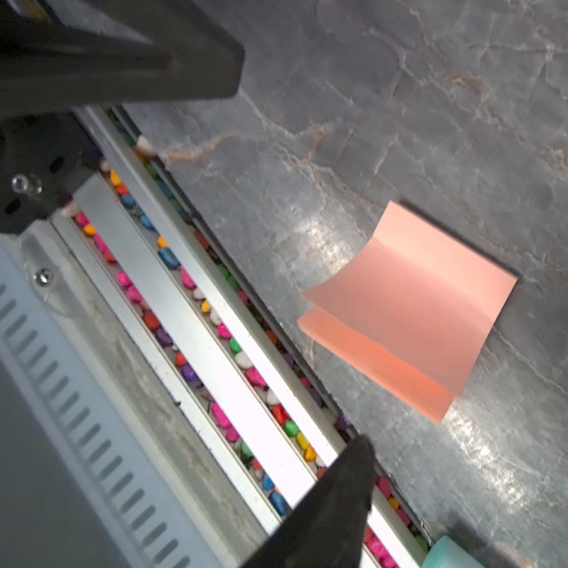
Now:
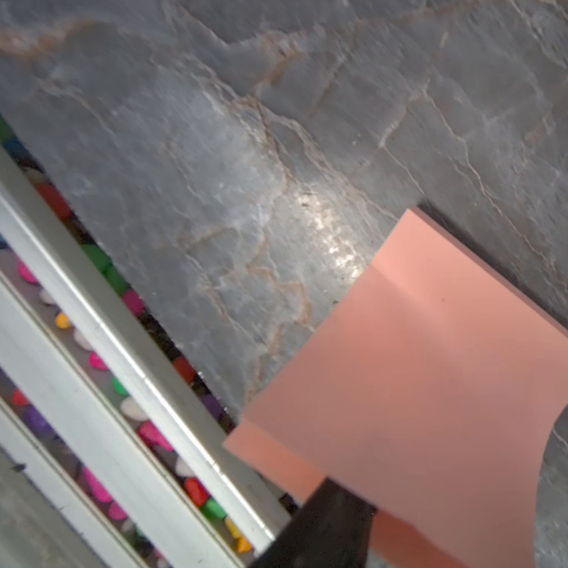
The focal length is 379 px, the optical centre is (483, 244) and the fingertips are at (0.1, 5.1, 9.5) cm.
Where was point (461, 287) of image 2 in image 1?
[426, 242]
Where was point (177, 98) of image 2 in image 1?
[268, 167]
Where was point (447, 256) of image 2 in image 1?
[416, 226]
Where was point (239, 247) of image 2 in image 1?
[302, 243]
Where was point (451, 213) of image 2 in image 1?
[419, 205]
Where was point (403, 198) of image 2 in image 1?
[390, 200]
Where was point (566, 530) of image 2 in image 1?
[522, 412]
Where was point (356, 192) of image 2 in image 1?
[364, 201]
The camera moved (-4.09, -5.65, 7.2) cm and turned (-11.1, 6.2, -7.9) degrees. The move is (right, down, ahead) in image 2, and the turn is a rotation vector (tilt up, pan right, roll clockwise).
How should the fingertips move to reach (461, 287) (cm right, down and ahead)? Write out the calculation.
In image 1: (426, 242)
Lens distortion: small
Corrected for the turn = (426, 242) rotated by (11.1, -6.2, 7.9) degrees = (387, 156)
Parallax in y = 156 - 287 = -131 px
Pixels from centre = 156 - 244 = -88 px
Depth = (focal length · move down - pixels from centre · move ahead) / parallax = (379 · (-5.65) - (-88) · 7.2) / (-131) = (-2141.35 - (-633.6)) / (-131) = -1507.75 / (-131) = 11.5 cm
Right of the camera = (x - centre x) · depth / focal length = (461 - 483) · 11.5 / 379 = -0.7 cm
Down from the camera = (y - centre y) · depth / focal length = (287 - 244) · 11.5 / 379 = 1.3 cm
From the fingertips = (right, down, depth) - fingertips = (-0.7, 1.3, 11.5) - (0.1, 5.1, 9.5) = (-0.8, -3.8, 2.0) cm
Between the fingers? no
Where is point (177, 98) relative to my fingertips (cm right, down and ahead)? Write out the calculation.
In image 1: (268, 167)
Lens distortion: small
Corrected for the turn = (268, 167) rotated by (11.1, -6.2, 7.9) degrees = (212, 40)
Parallax in y = 40 - 98 = -58 px
Pixels from centre = 40 - 244 = -204 px
Depth = (focal length · move down - pixels from centre · move ahead) / parallax = (379 · (-5.65) - (-204) · 7.2) / (-58) = (-2141.35 - (-1468.8)) / (-58) = -672.55 / (-58) = 11.6 cm
Right of the camera ≈ -9.4 cm
Down from the camera ≈ -4.2 cm
From the fingertips = (right, down, depth) - fingertips = (-9.4, -4.2, 11.6) - (0.1, 5.1, 9.5) = (-9.5, -9.3, 2.1) cm
Between the fingers? no
